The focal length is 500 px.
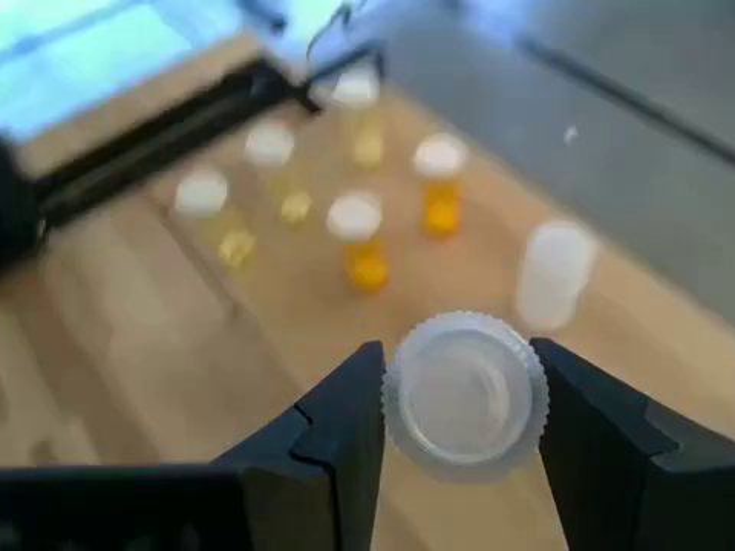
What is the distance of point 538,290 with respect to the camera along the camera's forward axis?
0.241m

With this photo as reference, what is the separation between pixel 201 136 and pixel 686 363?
56.5 centimetres

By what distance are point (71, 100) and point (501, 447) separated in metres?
2.577

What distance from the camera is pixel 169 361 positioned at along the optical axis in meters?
0.468

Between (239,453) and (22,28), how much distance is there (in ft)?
10.706

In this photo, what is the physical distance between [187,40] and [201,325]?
7.494ft

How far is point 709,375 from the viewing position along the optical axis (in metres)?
0.244

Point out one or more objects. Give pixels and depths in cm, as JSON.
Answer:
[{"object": "white bottle", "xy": [464, 389], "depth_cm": 9.0}]

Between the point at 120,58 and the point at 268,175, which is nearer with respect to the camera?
the point at 268,175

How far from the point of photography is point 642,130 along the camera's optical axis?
1696 millimetres

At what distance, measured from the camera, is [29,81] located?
2.307 meters

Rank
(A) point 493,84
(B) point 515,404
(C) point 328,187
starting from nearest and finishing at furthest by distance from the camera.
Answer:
1. (B) point 515,404
2. (C) point 328,187
3. (A) point 493,84

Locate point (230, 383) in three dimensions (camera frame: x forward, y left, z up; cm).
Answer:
(44.7, 11.9, -9.5)

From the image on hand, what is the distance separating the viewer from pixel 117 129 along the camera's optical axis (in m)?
0.660

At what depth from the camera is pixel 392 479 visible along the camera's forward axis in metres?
0.242

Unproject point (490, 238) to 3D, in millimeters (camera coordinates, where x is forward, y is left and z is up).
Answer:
(312, -80, 24)

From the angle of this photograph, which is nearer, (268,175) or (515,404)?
(515,404)

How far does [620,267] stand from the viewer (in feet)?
0.943
